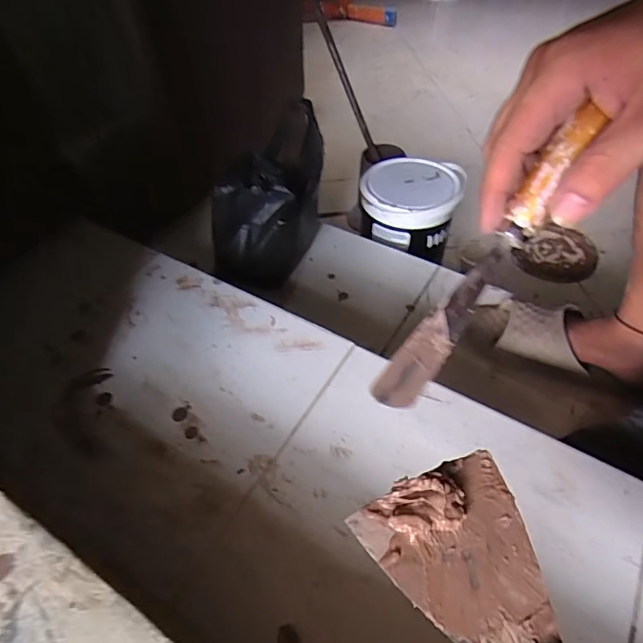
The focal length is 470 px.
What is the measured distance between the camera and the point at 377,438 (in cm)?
45.3

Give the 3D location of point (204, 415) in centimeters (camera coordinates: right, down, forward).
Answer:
(-11.9, 9.4, 47.2)

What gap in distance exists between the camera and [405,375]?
250 mm

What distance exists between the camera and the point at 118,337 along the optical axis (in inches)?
21.13

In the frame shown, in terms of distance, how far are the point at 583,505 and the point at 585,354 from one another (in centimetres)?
25.6

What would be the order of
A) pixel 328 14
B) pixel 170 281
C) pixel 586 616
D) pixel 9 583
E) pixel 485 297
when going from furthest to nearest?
pixel 328 14 > pixel 485 297 > pixel 170 281 > pixel 586 616 > pixel 9 583

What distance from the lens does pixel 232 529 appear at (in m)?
0.404

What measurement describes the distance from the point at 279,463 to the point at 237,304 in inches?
8.22

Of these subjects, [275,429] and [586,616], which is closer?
[586,616]

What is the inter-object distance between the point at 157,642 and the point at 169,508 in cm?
15.6

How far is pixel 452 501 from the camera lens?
0.257 metres

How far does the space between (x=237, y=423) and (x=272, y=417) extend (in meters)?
0.035

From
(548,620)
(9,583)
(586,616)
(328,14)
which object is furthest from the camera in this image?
(328,14)

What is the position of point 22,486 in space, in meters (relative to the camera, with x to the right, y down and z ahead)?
(-0.272, 0.150, 0.423)

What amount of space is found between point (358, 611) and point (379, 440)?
141mm

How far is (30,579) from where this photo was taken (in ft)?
0.938

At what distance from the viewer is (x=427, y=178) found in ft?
2.879

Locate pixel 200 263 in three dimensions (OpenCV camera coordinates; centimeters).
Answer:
(-20.9, -10.0, 80.0)

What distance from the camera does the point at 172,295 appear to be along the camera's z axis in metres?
0.581

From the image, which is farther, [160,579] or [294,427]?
[294,427]

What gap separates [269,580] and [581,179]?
1.173ft

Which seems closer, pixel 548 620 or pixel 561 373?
pixel 548 620

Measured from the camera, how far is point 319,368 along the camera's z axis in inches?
19.86
